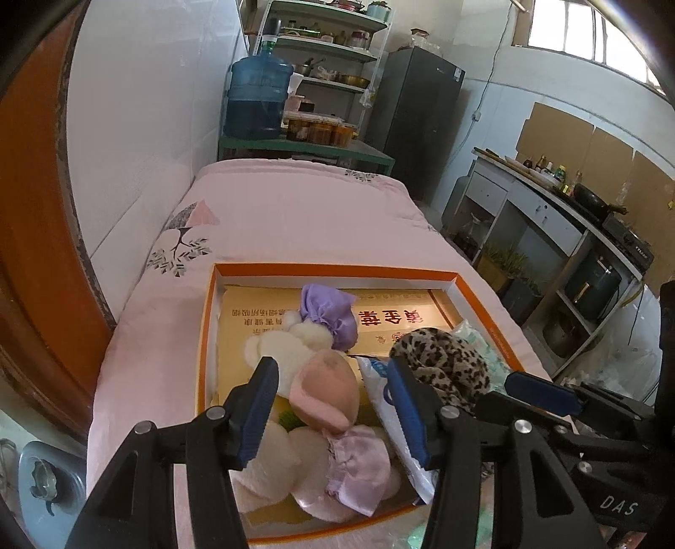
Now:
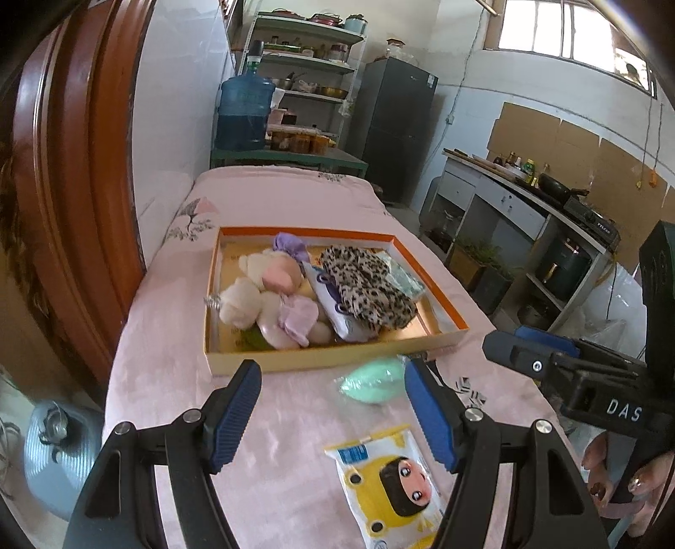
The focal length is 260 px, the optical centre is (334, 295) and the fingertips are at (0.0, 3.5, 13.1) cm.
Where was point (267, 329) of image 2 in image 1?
[309, 503]
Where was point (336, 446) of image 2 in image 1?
out of view
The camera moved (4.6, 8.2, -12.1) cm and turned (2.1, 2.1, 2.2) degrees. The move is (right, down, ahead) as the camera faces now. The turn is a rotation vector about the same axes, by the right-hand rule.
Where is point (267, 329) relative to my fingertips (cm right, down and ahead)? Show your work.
In image 1: (309, 503)
Lens distortion: too large to triangulate
Depth by eye ≈ 22.0 cm
Right of the camera ≈ -5.9 cm
Down from the camera ≈ 3.0 cm
From the fingertips = (right, down, depth) − fingertips = (-5.9, 3.0, 22.0) − (0.0, 3.5, 13.1) = (-5.9, -0.5, 8.9) cm
Between the fingers? no
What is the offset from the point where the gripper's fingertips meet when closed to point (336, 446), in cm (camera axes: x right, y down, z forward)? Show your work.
In image 1: out of view, so can't triangulate
Depth by eye ≈ 18.1 cm
Right of the camera ≈ 0.1 cm
Down from the camera ≈ 12.0 cm
From the fingertips = (right, down, depth) − fingertips = (0.1, 12.0, 18.1) − (0.0, 3.5, 13.1) = (0.1, 8.5, 5.0) cm
Between the fingers? no
